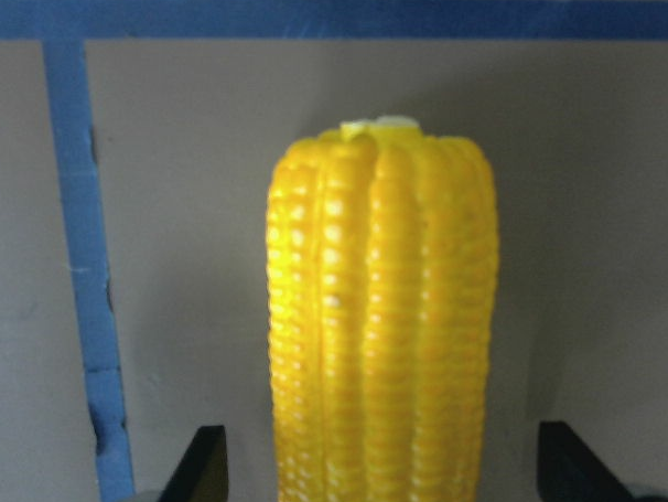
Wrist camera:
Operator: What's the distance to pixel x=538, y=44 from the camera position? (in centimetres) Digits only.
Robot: 12.8
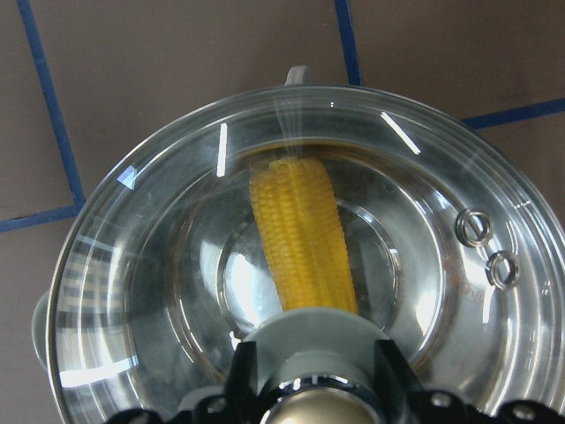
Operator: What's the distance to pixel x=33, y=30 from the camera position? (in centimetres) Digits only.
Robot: 31.8
